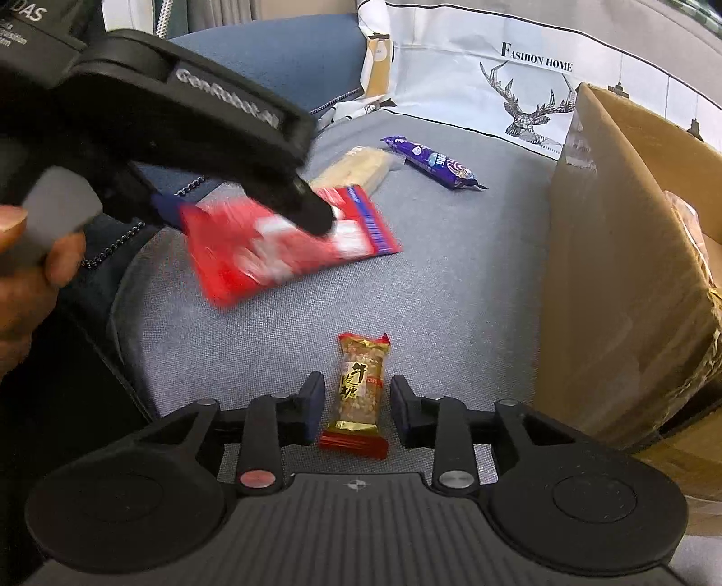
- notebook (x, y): can't see any notebook
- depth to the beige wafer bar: 28.4 cm
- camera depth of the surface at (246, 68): 26.2 cm
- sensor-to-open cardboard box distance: 9.2 cm
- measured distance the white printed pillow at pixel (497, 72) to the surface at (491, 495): 61.9 cm
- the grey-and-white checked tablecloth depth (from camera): not in this picture
